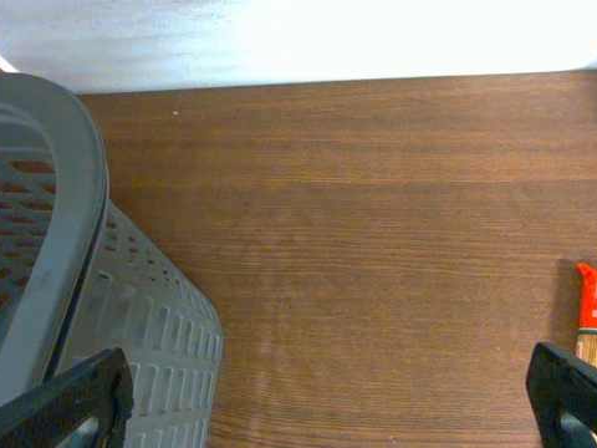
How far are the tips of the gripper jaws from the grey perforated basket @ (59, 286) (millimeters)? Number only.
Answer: 108
